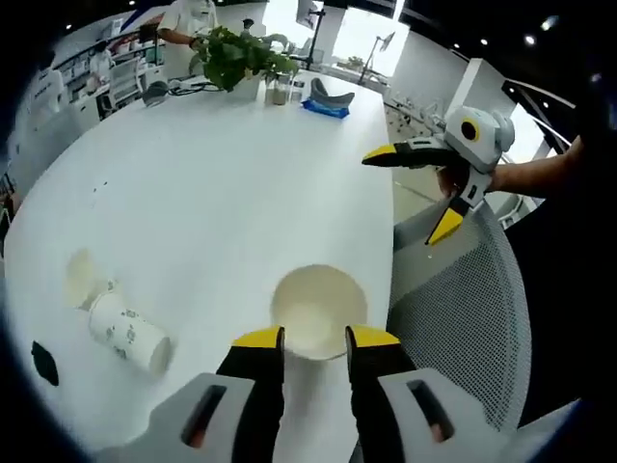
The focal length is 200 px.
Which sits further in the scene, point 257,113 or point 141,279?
point 257,113

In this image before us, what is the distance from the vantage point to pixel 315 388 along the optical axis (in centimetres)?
18.0

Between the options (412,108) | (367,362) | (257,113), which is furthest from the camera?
(412,108)

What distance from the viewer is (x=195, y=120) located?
46.7 centimetres

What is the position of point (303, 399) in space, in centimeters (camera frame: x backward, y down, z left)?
(-16.8, 18.5, 1.1)

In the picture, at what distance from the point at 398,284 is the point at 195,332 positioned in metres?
0.306

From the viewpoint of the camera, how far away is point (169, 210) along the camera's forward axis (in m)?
0.271

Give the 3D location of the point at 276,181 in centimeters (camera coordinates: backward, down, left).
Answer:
(-36.5, -9.1, 6.8)

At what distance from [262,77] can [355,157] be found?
506 millimetres

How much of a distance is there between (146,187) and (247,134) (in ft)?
0.911

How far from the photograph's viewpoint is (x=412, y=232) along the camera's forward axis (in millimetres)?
339

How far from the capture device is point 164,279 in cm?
20.9

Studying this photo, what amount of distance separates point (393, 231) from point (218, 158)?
38.2cm

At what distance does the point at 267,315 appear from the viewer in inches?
8.74

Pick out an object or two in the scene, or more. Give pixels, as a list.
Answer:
- potted plant (237, 58)
- grey mesh chair (463, 328)
- single printed cup (130, 333)

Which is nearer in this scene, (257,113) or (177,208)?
(177,208)

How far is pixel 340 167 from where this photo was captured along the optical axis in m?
0.445

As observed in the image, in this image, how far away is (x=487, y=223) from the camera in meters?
0.217
